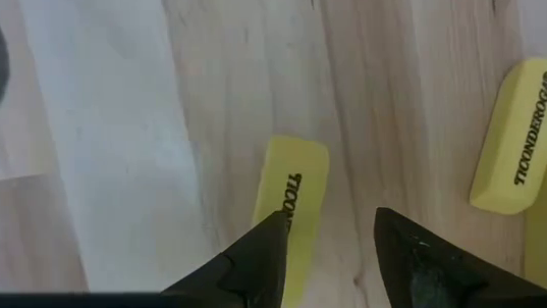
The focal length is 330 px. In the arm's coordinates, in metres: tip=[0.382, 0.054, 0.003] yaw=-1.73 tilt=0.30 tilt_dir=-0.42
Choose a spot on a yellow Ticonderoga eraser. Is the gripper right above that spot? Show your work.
Yellow Ticonderoga eraser: at (534, 91)
Spot straight below the gripper: (328, 212)
Error right in the image ≈ 0.078 m
Error up in the image ≈ 0.046 m
Image right, in the arm's axes = (cos(yaw), sin(yaw)) = (cos(-1.73), sin(-1.73)) = (-0.159, -0.987)
Image up, in the arm's axes = (-sin(yaw), cos(yaw)) = (0.987, -0.159)
Move = error right · image right + error up · image up = 0.078 · (-0.159, -0.987) + 0.046 · (0.987, -0.159) = (0.033, -0.084) m
Goal = tip + move = (0.382, 0.054) + (0.033, -0.084) = (0.415, -0.030) m
Length of the move = √(0.033² + (-0.084)²) = 0.090 m
Lined up (within 0.02 m)? 0.090 ≥ 0.02, so no
